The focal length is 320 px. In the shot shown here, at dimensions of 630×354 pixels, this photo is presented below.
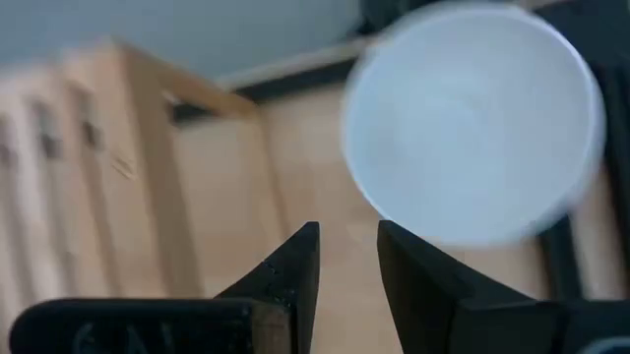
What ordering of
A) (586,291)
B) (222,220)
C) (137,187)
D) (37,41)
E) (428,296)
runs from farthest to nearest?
(37,41)
(222,220)
(586,291)
(137,187)
(428,296)

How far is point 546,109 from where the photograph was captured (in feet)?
0.732

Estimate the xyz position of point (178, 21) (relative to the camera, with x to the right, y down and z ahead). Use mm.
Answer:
(-143, -167, 332)

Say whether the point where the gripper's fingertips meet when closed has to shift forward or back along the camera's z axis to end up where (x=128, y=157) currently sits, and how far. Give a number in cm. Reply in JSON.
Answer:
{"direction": "forward", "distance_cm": 3.8}

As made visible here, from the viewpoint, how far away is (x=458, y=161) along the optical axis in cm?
25.2

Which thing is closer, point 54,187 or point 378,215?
point 54,187

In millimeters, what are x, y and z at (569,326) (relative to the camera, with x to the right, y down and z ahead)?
(29, 16, 36)

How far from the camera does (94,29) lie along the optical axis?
1.190 feet

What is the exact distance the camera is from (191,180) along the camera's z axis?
0.328 meters

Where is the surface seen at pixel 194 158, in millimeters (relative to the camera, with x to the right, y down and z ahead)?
(-124, -22, 327)

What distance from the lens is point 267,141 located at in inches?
11.98

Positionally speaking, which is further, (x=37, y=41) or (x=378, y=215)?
(x=37, y=41)

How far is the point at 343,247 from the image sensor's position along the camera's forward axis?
28.9cm

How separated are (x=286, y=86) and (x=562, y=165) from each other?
0.227 metres

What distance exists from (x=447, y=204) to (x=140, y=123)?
21.6 centimetres

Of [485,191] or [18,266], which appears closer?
[18,266]

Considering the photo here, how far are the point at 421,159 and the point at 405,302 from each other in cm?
19.5

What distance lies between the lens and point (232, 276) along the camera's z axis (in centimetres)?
31.9

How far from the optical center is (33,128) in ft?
0.537

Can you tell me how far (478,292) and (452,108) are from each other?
0.217m

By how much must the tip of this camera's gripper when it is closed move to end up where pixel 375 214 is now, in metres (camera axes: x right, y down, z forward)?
(0.042, 0.011, 0.172)

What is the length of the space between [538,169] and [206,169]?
28.7 centimetres

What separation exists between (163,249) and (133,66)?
0.091 metres

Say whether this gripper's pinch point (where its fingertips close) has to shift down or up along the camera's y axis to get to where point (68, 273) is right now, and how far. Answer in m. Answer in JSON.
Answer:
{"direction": "down", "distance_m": 0.028}

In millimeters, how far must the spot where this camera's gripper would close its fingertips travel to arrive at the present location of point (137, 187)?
100

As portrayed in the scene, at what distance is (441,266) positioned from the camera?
7.2 centimetres

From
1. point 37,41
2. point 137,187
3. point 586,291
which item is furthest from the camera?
point 37,41
